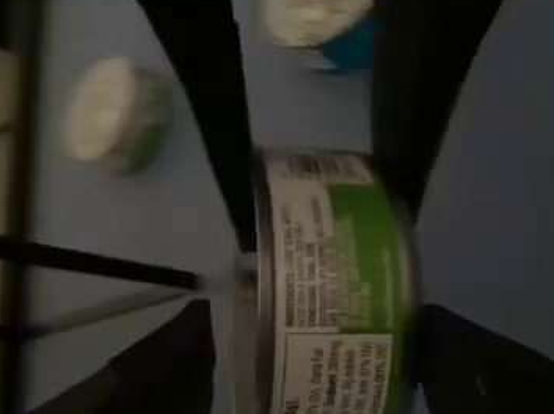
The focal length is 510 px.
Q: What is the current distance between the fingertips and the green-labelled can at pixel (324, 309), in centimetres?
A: ~1.3 cm
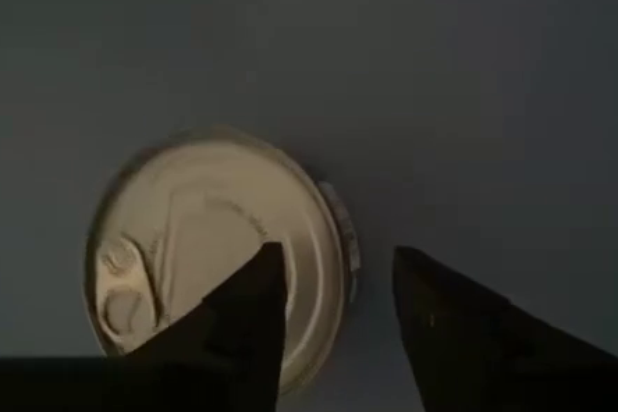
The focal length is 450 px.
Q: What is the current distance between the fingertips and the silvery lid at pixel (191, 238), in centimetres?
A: ~5.3 cm
